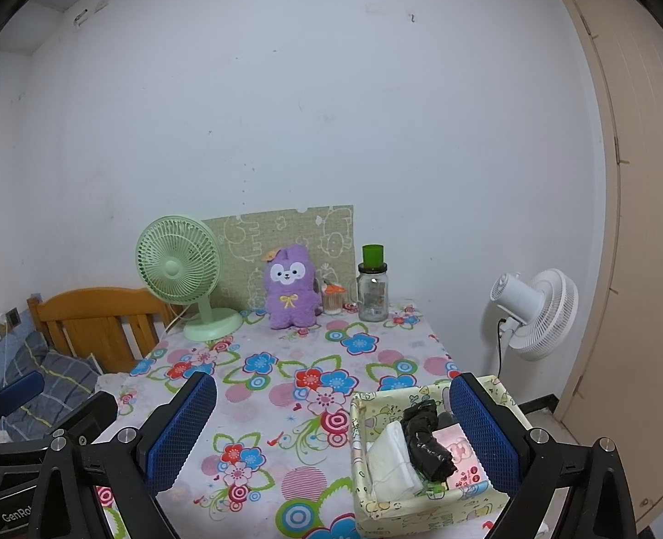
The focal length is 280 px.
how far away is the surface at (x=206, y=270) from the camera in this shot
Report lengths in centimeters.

Estimated at 58.9 centimeters.

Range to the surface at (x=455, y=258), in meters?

Maybe 0.807 meters.

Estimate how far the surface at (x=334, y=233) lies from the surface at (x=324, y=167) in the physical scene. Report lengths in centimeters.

About 18.5 centimeters.

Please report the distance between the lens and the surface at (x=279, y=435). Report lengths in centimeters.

Looks like 36.1 centimeters.

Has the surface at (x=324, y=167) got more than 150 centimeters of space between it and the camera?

no

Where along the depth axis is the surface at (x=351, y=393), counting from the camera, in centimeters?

It's 44.8 centimeters away.

